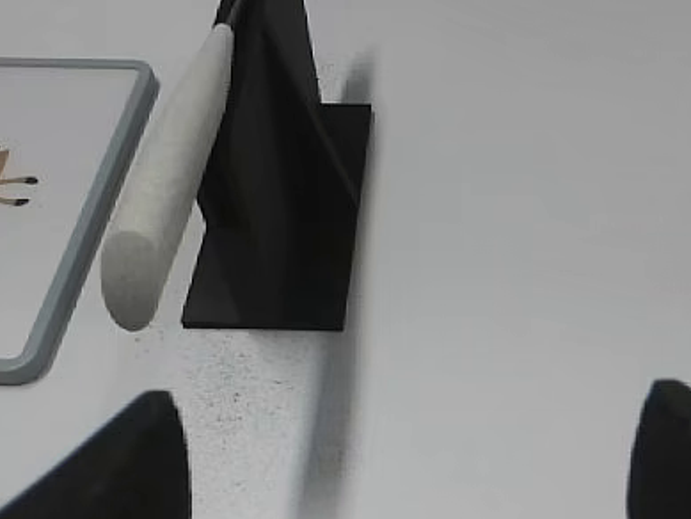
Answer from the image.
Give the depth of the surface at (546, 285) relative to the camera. 414 millimeters
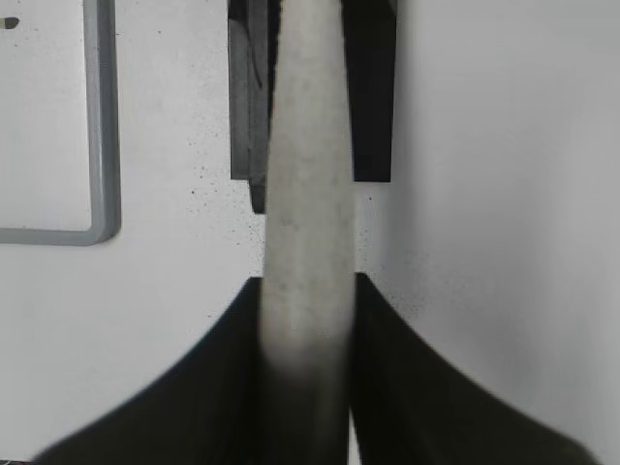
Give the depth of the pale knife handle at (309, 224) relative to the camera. 88 millimeters
